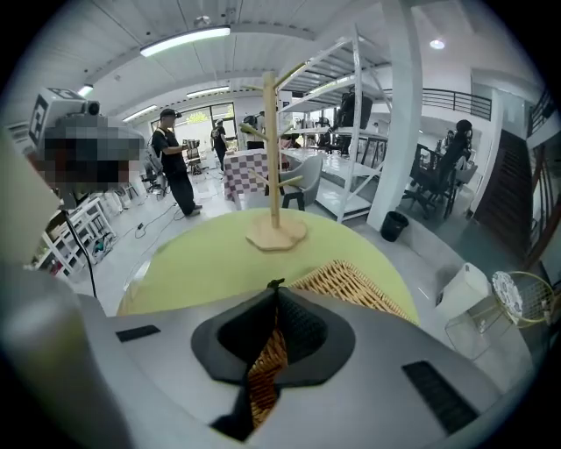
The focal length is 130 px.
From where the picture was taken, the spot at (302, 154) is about 6.9 feet away.
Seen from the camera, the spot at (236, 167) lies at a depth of 4.7 feet.
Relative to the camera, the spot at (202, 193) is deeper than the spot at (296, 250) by 7.5 feet.
